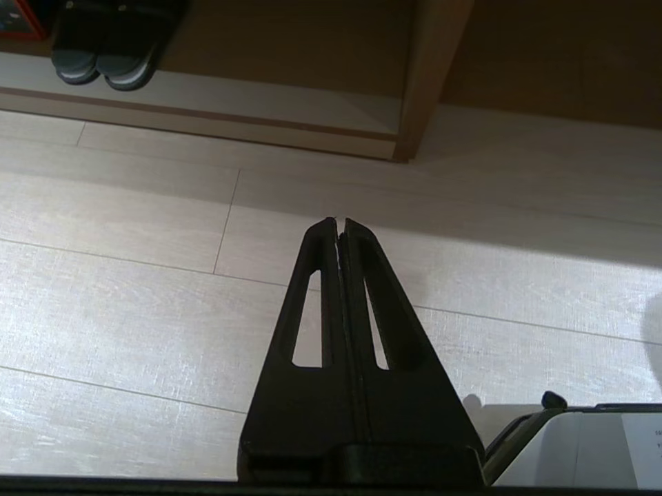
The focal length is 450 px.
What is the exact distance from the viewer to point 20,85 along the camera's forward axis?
0.740 m

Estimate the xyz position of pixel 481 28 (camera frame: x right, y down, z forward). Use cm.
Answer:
(29.3, -43.0, 90.0)

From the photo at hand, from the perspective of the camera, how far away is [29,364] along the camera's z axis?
648mm

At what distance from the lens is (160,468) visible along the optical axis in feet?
1.978

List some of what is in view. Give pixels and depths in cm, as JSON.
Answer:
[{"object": "slides", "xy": [108, 54], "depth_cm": 73.0}, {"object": "shelf", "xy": [270, 114], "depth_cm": 73.5}]

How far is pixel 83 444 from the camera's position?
2.006ft

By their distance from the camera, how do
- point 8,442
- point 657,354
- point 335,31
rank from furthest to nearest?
point 335,31
point 657,354
point 8,442

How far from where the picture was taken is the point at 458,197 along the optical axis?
775mm

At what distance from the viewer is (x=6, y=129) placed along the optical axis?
79.2 cm

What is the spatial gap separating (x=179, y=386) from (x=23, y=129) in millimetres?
572

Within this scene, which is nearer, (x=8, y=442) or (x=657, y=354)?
(x=8, y=442)

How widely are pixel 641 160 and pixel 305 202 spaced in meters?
0.584

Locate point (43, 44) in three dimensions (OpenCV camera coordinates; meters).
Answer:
(-0.513, -0.365, 0.764)

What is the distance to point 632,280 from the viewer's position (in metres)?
0.731

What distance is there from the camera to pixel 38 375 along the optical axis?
0.643 metres

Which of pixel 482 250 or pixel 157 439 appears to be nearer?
pixel 157 439

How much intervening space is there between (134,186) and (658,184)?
2.938ft

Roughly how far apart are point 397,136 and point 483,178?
17.5cm
